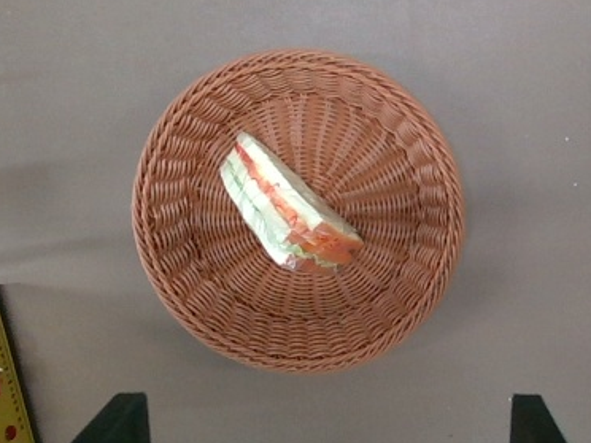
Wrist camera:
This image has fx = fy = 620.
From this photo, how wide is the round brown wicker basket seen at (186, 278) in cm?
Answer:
29.2
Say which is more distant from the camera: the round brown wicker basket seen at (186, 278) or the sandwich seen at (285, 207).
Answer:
round brown wicker basket
